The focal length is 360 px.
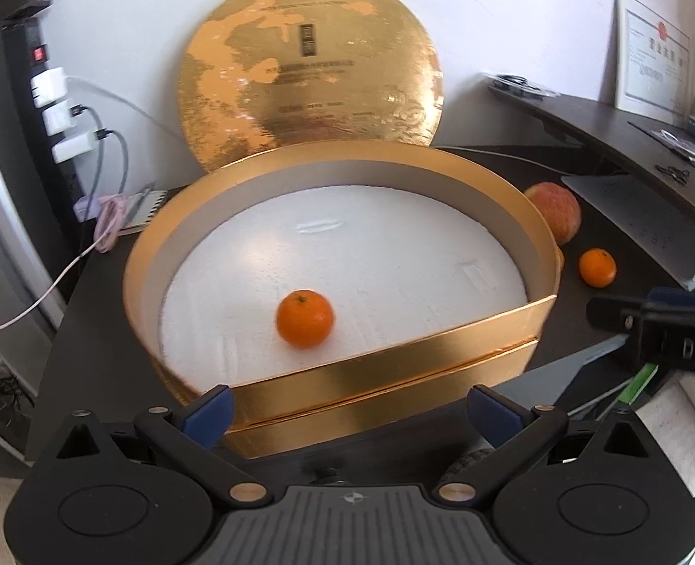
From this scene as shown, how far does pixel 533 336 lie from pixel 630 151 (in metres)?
0.322

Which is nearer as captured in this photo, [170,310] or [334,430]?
[334,430]

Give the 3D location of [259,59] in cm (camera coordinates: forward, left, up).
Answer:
(39.8, 11.6, 29.6)

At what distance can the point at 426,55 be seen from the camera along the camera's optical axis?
1.392ft

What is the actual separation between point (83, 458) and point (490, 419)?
12.4cm

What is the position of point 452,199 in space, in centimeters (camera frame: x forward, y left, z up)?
(41.0, -12.6, 10.1)

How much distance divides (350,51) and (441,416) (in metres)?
0.449

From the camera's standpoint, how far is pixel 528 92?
47.3cm

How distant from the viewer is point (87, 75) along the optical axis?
382 millimetres

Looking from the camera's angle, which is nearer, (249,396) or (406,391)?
(249,396)

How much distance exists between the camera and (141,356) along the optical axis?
11.56 inches

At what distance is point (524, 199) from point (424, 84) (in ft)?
0.820

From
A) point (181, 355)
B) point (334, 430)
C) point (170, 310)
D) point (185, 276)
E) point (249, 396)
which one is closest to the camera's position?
point (249, 396)

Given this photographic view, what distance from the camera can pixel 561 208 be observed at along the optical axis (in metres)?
0.347

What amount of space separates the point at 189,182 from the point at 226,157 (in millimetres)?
161

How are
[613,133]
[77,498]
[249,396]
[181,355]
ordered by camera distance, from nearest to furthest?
[77,498] → [249,396] → [181,355] → [613,133]

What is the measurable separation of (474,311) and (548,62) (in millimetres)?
604

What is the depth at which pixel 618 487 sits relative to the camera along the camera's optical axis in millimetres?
46

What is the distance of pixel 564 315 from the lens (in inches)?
12.07

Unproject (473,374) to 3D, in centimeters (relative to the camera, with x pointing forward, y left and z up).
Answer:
(23.0, -8.7, -6.3)

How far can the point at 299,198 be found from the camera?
0.445 metres

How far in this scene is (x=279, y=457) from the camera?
0.755 ft

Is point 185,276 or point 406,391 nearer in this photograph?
point 406,391
